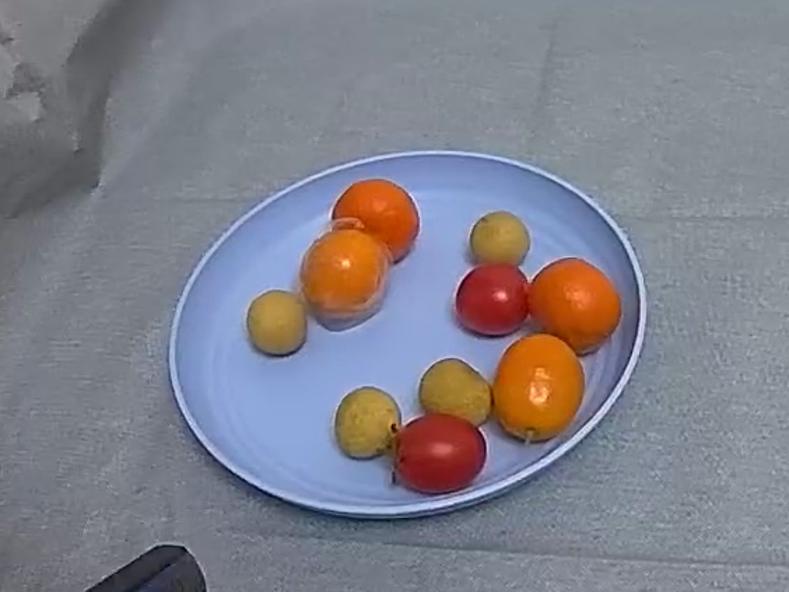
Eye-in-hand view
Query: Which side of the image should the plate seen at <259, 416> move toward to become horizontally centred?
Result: Right
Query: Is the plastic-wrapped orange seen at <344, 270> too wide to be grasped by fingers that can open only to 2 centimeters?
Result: Yes
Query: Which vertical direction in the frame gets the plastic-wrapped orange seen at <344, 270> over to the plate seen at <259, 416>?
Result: Down
